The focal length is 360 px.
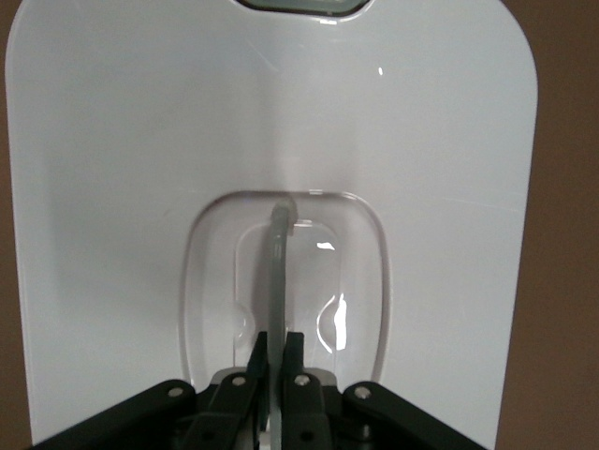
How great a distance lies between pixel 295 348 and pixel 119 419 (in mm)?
67

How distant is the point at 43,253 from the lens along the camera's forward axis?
0.506 ft

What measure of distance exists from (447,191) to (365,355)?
89mm

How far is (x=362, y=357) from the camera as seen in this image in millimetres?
179

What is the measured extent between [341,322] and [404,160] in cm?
8.1

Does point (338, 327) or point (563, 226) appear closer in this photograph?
point (338, 327)

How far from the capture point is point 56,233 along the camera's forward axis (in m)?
0.153

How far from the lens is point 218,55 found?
0.484 feet

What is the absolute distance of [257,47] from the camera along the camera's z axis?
148 millimetres

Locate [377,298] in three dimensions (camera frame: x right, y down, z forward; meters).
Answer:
(0.036, 0.033, 0.175)

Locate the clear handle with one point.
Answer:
(278, 272)

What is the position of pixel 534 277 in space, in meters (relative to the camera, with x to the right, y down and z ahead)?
(0.144, 0.030, 0.223)

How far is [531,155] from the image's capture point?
0.593 ft

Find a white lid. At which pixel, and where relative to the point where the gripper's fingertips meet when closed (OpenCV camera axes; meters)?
(140, 141), offset (-0.057, -0.099, -0.014)

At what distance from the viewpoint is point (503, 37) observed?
159 millimetres

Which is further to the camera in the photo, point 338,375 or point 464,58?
point 338,375

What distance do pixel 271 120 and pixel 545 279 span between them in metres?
0.198

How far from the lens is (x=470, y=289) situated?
17.9cm
